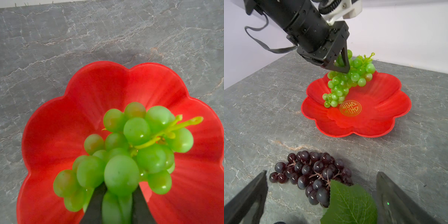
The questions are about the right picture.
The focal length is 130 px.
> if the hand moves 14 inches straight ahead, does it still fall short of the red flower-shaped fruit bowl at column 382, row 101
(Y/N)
N
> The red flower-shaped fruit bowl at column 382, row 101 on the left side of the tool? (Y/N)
N
